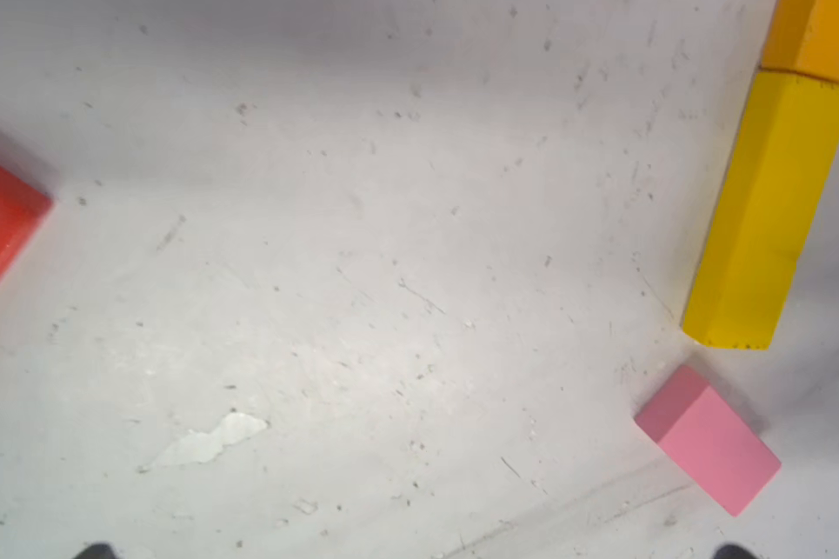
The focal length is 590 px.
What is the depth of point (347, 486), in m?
0.203
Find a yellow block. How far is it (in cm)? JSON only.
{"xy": [796, 111], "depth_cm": 19.1}
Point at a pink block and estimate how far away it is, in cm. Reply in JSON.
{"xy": [687, 419], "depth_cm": 21.7}
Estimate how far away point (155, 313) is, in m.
0.169
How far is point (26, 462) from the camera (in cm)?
17.1
